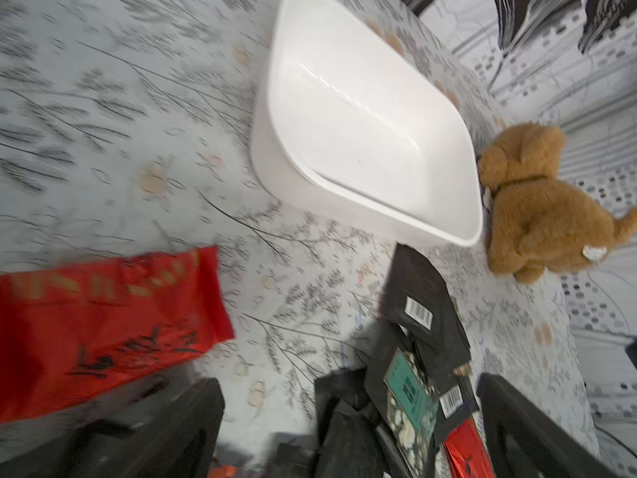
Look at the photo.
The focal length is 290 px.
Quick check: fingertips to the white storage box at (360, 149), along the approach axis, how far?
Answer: 9.4 inches
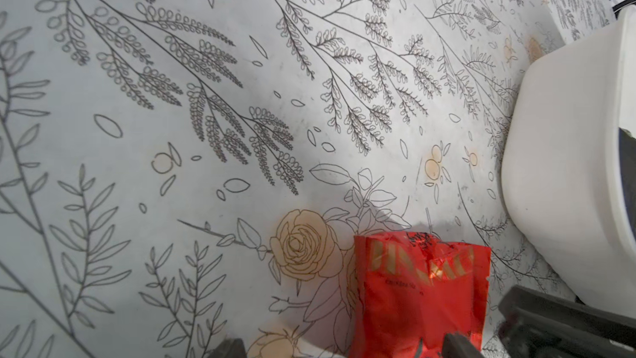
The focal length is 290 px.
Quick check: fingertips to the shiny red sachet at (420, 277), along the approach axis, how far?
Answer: 1.0 inches
